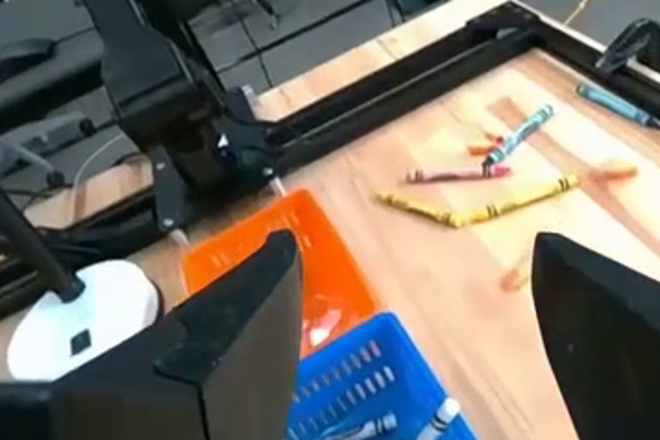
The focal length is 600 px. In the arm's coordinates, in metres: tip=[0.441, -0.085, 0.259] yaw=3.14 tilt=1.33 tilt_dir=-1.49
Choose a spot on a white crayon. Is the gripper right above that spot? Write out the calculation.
White crayon: at (446, 413)
Where the gripper would land: below the image
Error right in the image ≈ -0.039 m
Error up in the image ≈ 0.095 m
Image right, in the arm's axes = (cos(yaw), sin(yaw)) = (cos(3.14), sin(3.14)) = (-1.000, 0.002)
Image up, in the arm's axes = (-sin(yaw), cos(yaw)) = (-0.002, -1.000)
Move = error right × image right + error up × image up = -0.039 × (-1.000, 0.002) + 0.095 × (-0.002, -1.000) = (0.039, -0.095) m
Goal = tip + move = (0.441, -0.085) + (0.039, -0.095) = (0.480, -0.180) m
Length of the move = √(0.039² + (-0.095)²) = 0.103 m
Lined up (within 0.02 m)? 0.103 ≥ 0.02, so no
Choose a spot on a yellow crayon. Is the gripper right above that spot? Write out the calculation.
Yellow crayon: at (446, 219)
Where the gripper would land: below the image
Error right in the image ≈ -0.030 m
Error up in the image ≈ 0.290 m
Image right, in the arm's axes = (cos(yaw), sin(yaw)) = (cos(3.14), sin(3.14)) = (-1.000, 0.002)
Image up, in the arm's axes = (-sin(yaw), cos(yaw)) = (-0.002, -1.000)
Move = error right × image right + error up × image up = -0.030 × (-1.000, 0.002) + 0.290 × (-0.002, -1.000) = (0.029, -0.290) m
Goal = tip + move = (0.441, -0.085) + (0.029, -0.290) = (0.470, -0.375) m
Length of the move = √(0.029² + (-0.290)²) = 0.291 m
Lined up (within 0.02 m)? 0.291 ≥ 0.02, so no
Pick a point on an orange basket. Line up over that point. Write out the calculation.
Orange basket: at (335, 294)
Where the gripper would land: below the image
Error right in the image ≈ -0.122 m
Error up in the image ≈ 0.233 m
Image right, in the arm's axes = (cos(yaw), sin(yaw)) = (cos(3.14), sin(3.14)) = (-1.000, 0.002)
Image up, in the arm's axes = (-sin(yaw), cos(yaw)) = (-0.002, -1.000)
Move = error right × image right + error up × image up = -0.122 × (-1.000, 0.002) + 0.233 × (-0.002, -1.000) = (0.122, -0.233) m
Goal = tip + move = (0.441, -0.085) + (0.122, -0.233) = (0.563, -0.318) m
Length of the move = √(0.122² + (-0.233)²) = 0.263 m
Lined up before moving (within 0.02 m)? 0.263 ≥ 0.02, so no
